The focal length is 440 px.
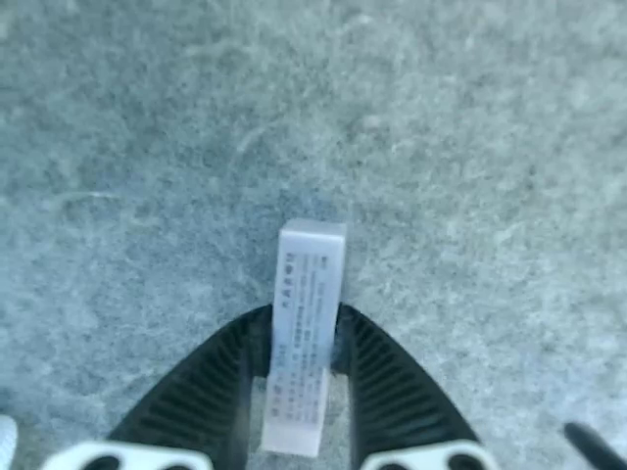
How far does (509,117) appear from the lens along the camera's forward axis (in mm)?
104

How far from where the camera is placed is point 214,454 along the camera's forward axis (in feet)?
0.255

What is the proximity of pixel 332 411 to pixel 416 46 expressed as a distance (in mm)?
96

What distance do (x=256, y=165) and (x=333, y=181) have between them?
2.0cm

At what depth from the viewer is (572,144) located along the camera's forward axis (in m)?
0.105

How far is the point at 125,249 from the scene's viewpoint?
0.118 meters

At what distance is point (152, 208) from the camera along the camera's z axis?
0.375ft

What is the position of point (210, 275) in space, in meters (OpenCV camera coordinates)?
(-0.030, 0.011, 0.118)

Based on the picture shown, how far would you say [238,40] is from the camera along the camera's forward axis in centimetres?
10.3

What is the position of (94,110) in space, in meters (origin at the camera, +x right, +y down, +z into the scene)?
(-0.057, -0.031, 0.109)

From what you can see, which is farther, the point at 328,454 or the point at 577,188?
the point at 328,454

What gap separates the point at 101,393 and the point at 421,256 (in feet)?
0.330

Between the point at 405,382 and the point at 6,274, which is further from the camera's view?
the point at 6,274

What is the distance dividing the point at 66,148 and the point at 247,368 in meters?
0.072

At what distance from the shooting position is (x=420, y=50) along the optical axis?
101mm

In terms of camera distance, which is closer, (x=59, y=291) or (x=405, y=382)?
(x=405, y=382)

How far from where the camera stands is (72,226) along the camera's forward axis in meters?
0.117

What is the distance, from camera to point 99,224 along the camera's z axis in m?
0.117

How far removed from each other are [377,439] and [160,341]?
7.0 cm

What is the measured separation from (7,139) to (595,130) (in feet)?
0.475

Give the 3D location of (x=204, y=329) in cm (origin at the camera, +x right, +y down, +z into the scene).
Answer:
(-3.3, 2.6, 12.2)
